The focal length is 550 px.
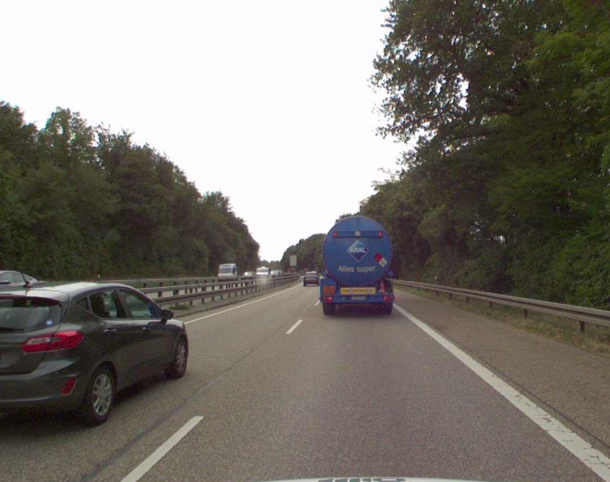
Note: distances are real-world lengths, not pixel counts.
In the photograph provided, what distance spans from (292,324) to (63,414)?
36.3 feet

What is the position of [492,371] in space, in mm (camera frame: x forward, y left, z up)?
(7954, -2855, -1953)

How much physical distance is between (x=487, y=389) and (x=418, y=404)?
1.20 metres

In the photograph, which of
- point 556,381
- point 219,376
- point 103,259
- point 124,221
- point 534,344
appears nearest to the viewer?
point 556,381

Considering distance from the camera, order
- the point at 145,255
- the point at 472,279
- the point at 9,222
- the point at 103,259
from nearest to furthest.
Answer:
the point at 472,279 < the point at 9,222 < the point at 103,259 < the point at 145,255

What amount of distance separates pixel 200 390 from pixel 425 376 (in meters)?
3.10

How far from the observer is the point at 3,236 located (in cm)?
3972

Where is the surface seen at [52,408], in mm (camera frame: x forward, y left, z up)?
(4868, 2152, -1438)

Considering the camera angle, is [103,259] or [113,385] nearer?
[113,385]

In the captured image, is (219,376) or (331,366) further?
(331,366)

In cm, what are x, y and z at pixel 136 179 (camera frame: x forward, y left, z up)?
(6058, 1760, 628)

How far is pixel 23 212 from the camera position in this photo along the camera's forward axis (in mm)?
41214

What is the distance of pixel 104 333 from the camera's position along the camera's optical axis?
19.9 ft

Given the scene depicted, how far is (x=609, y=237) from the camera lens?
52.1 feet

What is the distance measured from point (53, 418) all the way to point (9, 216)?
3978cm

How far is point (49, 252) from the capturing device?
45.5 metres

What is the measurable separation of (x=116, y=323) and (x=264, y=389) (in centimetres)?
201

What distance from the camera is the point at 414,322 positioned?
16.0m

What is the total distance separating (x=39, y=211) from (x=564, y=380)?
43.0 metres

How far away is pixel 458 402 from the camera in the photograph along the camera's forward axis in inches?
241

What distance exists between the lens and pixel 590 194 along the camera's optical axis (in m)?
19.5

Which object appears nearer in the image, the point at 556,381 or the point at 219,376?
the point at 556,381

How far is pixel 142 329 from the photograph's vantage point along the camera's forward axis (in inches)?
276
